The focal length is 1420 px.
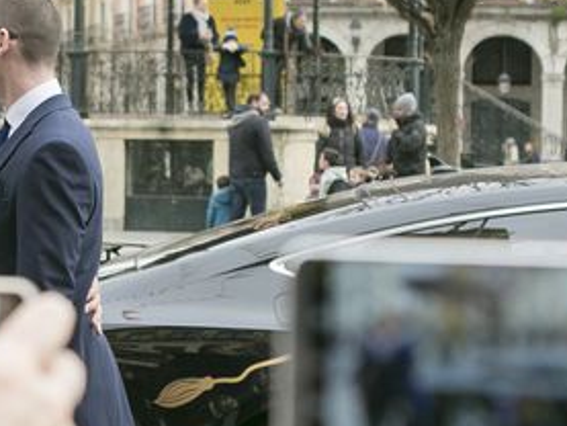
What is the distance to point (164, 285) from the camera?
4.57 meters

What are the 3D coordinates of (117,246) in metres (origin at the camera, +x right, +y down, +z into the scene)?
(-0.69, 0.14, 5.89)

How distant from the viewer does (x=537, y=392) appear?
0.94 meters

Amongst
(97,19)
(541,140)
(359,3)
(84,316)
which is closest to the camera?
(84,316)

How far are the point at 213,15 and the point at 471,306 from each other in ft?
61.3

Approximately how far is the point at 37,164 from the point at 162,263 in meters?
1.49

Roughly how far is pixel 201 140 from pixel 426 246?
18.1m

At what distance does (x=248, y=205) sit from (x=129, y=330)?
34.8 ft

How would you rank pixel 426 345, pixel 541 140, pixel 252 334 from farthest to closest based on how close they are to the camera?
pixel 541 140 > pixel 252 334 > pixel 426 345

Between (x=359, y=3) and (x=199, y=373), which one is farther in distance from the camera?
(x=359, y=3)

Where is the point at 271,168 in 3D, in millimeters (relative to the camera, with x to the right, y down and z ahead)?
(-130, -461, 14908)

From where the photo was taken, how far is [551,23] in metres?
47.7

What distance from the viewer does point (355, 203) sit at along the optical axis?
4807 millimetres

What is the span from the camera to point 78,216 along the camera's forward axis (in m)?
3.30

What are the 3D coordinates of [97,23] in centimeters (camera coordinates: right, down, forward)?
(-795, -810, 6032)

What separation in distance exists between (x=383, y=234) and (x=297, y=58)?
14805 millimetres

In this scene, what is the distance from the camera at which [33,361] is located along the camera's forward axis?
94cm

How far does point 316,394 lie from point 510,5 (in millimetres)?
48243

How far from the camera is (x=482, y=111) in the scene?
29.0 m

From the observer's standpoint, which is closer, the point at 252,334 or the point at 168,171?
the point at 252,334

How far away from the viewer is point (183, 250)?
481 centimetres

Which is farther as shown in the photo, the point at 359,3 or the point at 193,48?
the point at 359,3

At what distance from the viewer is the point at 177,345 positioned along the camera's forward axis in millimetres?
4424
